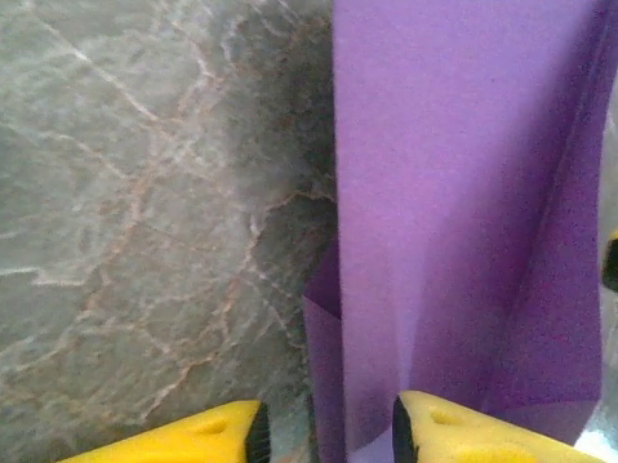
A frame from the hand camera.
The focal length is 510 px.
Counting only the direction the gripper points, the layered purple paper at <462, 156> is ahead of the jaw tips by 3.6 cm.
In its own frame, the gripper should go toward the layered purple paper at <462, 156> by 2.8 cm right and 3.9 cm up.
